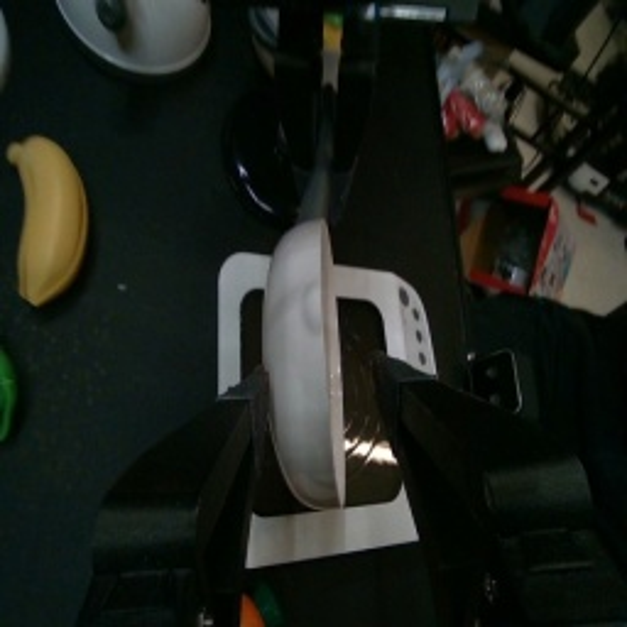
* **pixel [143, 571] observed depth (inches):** 2.7
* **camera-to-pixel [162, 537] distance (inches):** 2.7
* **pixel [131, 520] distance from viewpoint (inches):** 2.7
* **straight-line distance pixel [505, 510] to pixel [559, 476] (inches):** 0.5
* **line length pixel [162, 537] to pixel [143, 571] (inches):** 0.2
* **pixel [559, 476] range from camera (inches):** 2.8
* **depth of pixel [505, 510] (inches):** 2.8
